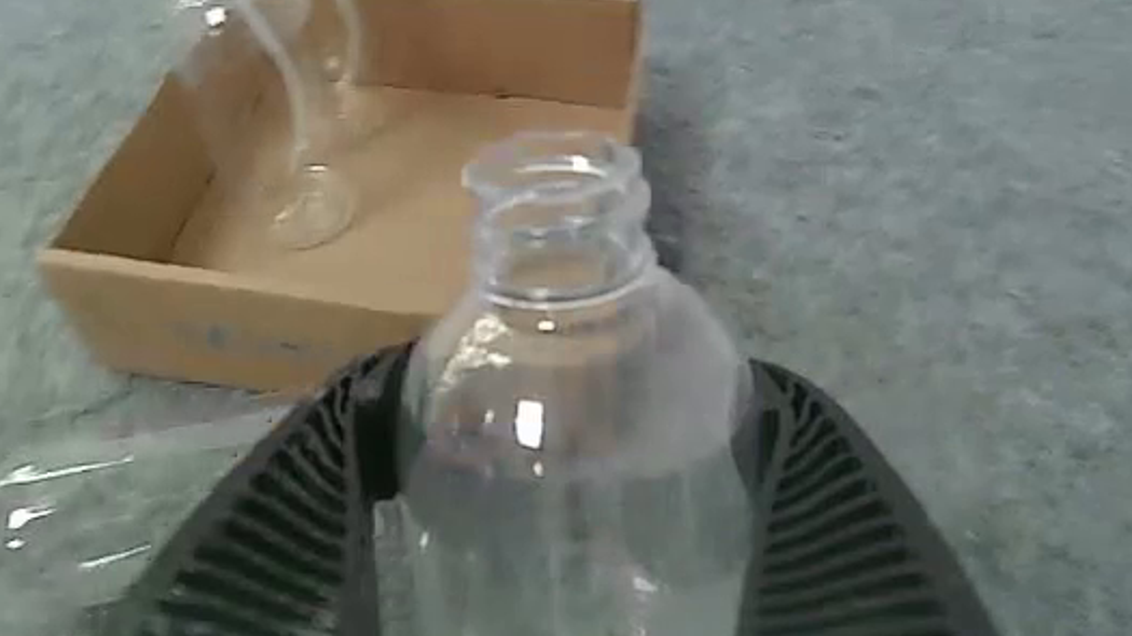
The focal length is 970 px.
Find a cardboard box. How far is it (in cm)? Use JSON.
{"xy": [173, 283], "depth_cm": 29.3}
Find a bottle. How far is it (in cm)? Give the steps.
Position in the image: (574, 449)
Edges: (402, 416), (749, 416)
Apparent size = 749 − 402 = 347 px
Real size ≈ 4.2 cm
Distance from the camera = focal length × real size / apparent size = 970 × 4.2 / 347 = 11.7 cm
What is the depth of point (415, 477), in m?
0.117
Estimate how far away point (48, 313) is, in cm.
35.6
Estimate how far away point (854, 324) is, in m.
0.364
